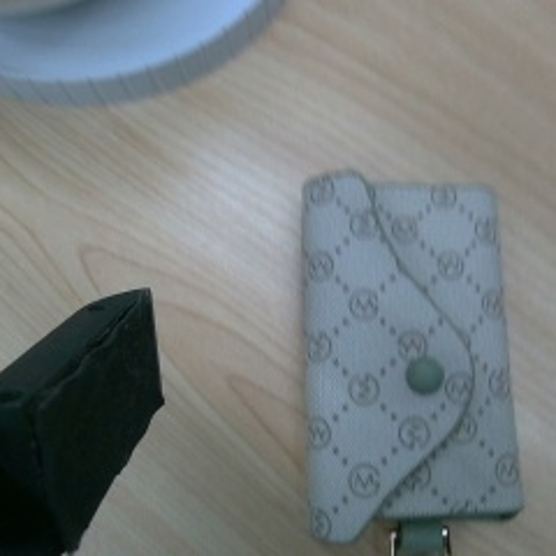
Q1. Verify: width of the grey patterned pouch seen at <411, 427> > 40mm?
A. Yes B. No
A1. A

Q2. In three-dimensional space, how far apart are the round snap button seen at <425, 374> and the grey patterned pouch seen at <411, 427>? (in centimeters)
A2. 1.5cm

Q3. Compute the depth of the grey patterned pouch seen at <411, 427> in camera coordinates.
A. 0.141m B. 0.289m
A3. A

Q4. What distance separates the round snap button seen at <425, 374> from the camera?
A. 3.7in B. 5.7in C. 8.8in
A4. B

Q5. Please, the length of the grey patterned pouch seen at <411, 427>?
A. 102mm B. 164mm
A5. A

